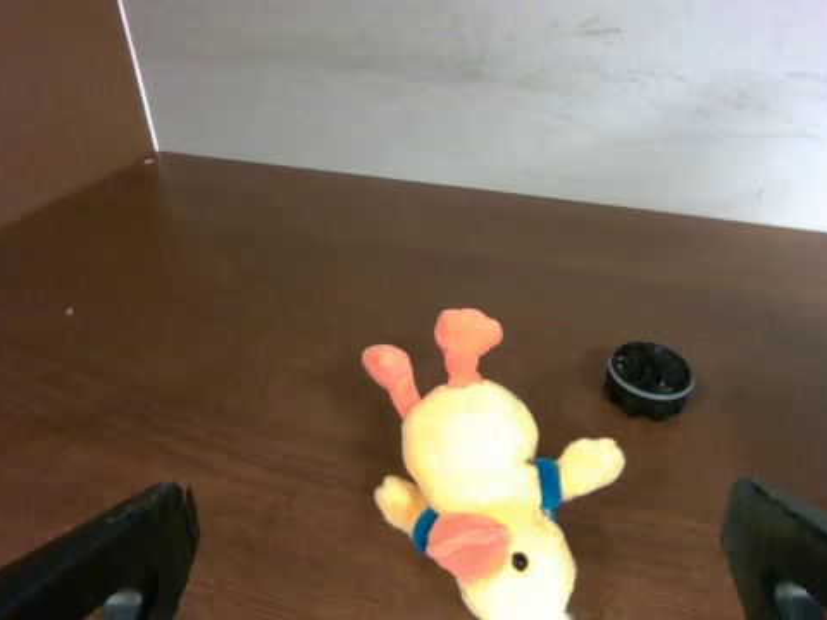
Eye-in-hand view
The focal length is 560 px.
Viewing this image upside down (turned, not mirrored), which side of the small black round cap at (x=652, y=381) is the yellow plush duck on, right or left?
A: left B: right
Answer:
B
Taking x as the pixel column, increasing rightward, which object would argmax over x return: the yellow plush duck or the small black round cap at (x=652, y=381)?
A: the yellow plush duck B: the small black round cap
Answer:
B
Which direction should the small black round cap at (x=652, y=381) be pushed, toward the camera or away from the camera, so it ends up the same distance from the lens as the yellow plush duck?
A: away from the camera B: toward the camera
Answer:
B
